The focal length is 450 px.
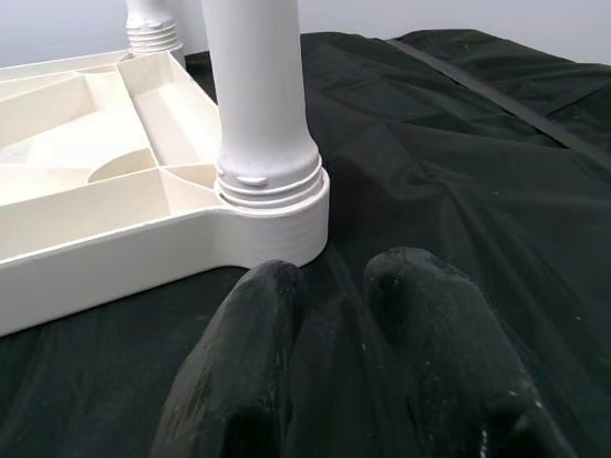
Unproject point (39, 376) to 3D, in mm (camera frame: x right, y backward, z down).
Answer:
(-102, -169, 56)

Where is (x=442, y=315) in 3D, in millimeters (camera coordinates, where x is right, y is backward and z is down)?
(21, -69, 13)

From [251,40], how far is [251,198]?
6.2cm

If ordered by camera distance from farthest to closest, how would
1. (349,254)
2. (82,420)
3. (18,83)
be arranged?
(18,83) > (349,254) > (82,420)

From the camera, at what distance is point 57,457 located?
0.469 ft

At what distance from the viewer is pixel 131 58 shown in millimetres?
412

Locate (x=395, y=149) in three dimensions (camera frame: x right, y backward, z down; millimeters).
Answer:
(59, -291, -51)

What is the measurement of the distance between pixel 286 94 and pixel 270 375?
0.134m

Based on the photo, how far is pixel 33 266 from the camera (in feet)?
0.558

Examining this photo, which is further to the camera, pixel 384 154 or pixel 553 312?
pixel 384 154

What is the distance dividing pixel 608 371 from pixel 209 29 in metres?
0.191

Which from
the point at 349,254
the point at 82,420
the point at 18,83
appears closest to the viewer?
the point at 82,420

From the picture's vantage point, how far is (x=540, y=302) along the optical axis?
18.7cm

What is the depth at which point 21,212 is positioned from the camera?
0.197 metres

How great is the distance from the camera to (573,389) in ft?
0.515

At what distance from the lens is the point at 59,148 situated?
0.329 m

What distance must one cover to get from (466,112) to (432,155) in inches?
3.33

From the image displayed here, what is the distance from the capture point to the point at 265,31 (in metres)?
0.158

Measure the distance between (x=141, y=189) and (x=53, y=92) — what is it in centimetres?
20.8

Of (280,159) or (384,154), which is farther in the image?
(384,154)

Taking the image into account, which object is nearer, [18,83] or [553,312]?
[553,312]

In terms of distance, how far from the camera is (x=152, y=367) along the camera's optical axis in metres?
0.170

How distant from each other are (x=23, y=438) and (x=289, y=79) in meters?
0.157
